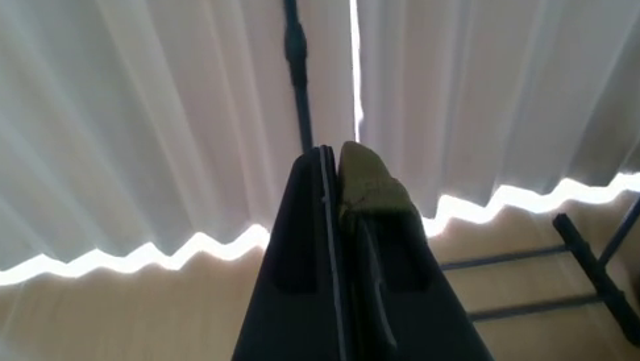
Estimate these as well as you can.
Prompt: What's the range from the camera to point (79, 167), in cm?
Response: 111.3 centimetres

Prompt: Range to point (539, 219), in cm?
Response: 134.8 centimetres

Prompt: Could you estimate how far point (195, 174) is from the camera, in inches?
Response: 45.8 inches

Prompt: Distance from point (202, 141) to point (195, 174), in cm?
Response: 12.0 centimetres

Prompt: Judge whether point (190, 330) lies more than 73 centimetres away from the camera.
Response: yep

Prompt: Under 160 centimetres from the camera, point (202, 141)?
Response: yep

